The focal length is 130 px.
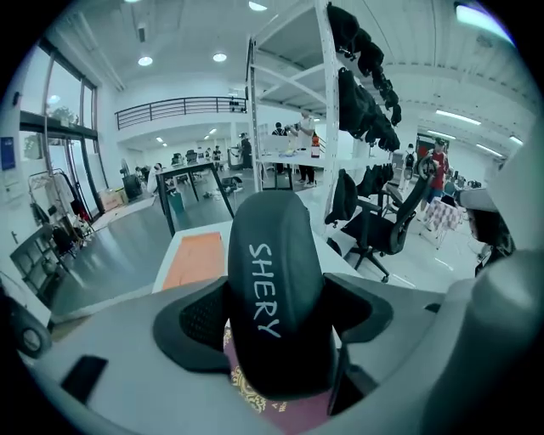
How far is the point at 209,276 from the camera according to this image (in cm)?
26.9

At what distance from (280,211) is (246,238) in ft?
0.110

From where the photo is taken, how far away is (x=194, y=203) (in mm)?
2131

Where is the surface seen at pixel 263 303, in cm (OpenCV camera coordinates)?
(-0.6, 5.7, 7.1)

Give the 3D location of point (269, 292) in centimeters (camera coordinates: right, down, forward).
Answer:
(-0.3, 5.0, 7.3)

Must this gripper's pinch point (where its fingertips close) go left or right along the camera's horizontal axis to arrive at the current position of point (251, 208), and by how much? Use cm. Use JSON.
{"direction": "left", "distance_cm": 2.6}

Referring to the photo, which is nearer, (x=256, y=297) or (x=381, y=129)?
(x=256, y=297)

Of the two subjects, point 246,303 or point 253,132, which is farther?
point 253,132

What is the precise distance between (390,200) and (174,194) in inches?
131.52

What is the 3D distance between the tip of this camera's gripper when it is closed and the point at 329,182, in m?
0.476

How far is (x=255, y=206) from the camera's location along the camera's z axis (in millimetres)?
104

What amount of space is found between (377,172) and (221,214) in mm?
1855

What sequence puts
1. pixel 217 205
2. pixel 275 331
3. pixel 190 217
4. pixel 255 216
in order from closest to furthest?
pixel 275 331
pixel 255 216
pixel 190 217
pixel 217 205

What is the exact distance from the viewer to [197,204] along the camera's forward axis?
6.860ft

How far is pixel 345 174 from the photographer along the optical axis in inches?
19.30

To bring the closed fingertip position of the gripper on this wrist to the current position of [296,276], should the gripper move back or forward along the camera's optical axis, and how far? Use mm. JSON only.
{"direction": "back", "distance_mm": 29}

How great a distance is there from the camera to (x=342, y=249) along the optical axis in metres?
1.186

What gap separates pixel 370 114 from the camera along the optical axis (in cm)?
40.3

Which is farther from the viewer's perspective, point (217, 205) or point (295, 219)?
point (217, 205)

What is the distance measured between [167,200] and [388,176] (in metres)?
2.247

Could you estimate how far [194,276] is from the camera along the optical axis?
0.266m

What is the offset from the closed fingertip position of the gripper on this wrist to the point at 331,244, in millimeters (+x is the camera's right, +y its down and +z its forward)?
(321, 120, 563)

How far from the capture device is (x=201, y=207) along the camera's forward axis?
6.458 feet

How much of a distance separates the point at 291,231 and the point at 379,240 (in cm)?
111.7

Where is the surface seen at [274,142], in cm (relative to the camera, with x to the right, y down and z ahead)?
(2.5, -120.2, 199.0)

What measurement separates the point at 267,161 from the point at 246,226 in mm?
753

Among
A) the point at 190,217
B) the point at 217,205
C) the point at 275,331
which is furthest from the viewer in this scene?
the point at 217,205
